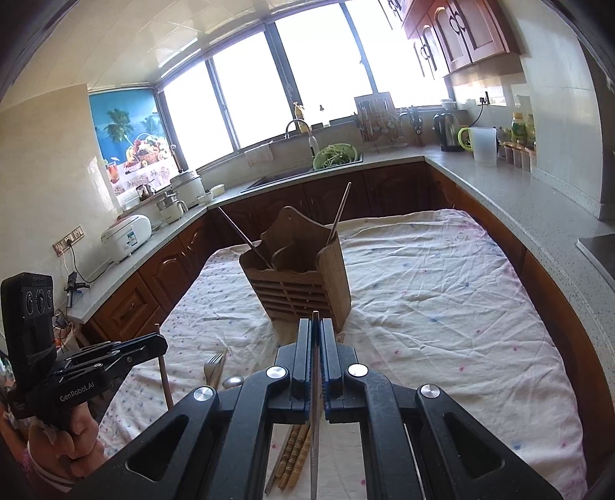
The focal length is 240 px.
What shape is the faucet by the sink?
It curves over in an arch, like an upside-down U.
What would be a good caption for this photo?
A robot gripper over a kitchen table set with utensils and a wooden holder.
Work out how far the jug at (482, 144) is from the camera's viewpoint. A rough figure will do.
69cm.
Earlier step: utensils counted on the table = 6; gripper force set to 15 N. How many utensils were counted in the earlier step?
6 utensils
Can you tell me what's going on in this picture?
A black gripper reaches over a cloth-covered table holding utensils and a wooden holder, in a kitchen with long counters, dark reddish-brown cabinets and a row of bright windows.
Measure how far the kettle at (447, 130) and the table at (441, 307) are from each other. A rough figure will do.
118cm.
